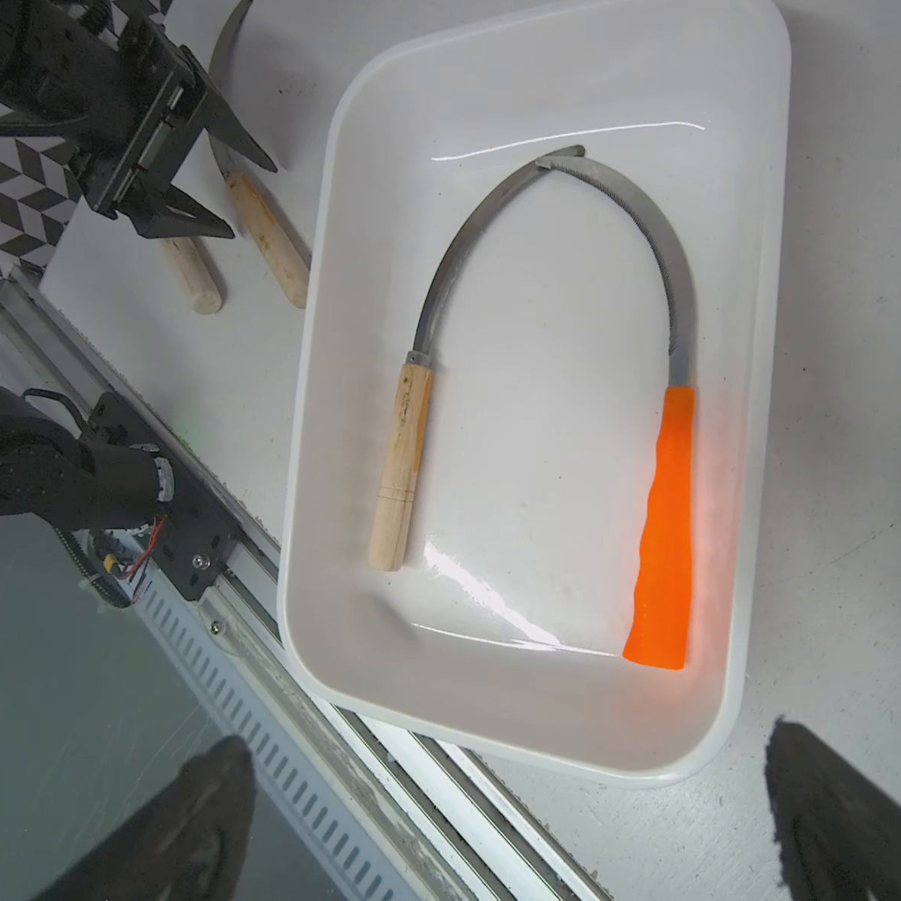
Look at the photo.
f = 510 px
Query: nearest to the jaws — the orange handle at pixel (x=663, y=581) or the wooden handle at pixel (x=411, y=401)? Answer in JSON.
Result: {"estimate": "orange handle"}
